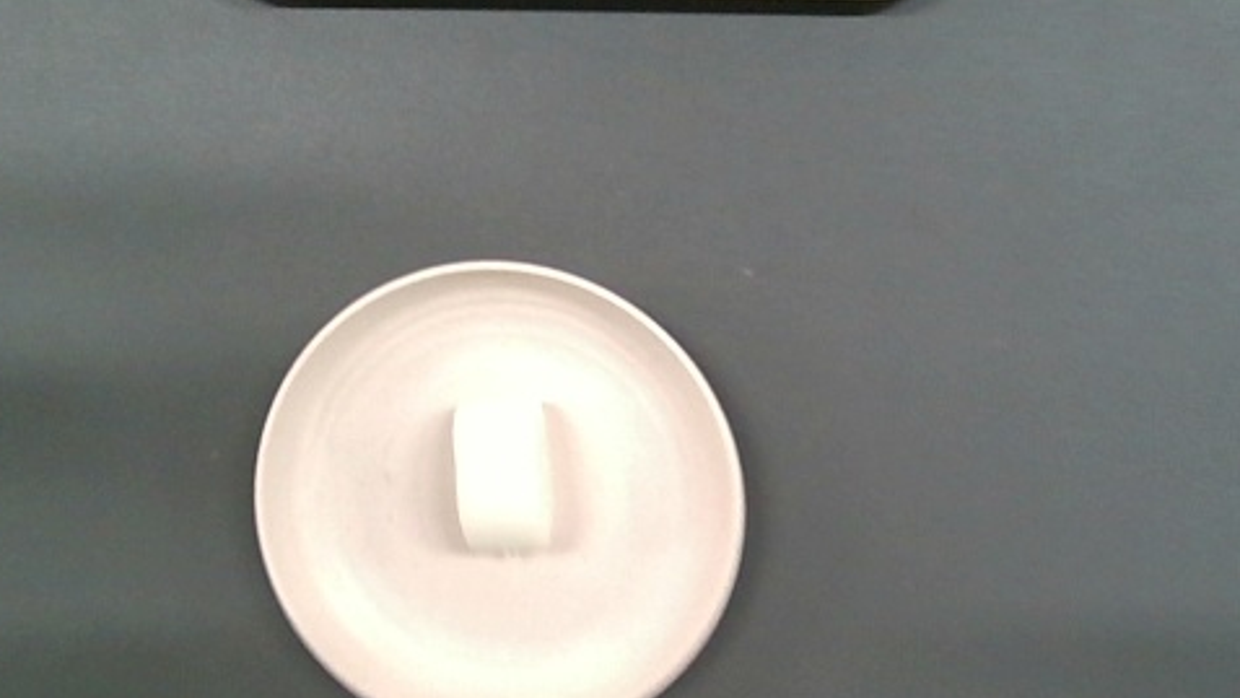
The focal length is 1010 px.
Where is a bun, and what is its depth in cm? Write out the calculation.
Location: (499, 476)
Opposite edges: (499, 399), (508, 554)
Apparent size = √((508 − 499)² + (554 − 399)²) = 155 px
Physical size ≈ 6.2 cm
Distance from the camera = focal length × physical size ÷ apparent size = 1010 × 6.2 ÷ 155 = 40.4 cm
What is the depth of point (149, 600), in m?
0.438
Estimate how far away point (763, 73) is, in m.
0.396
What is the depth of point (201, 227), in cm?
40.9
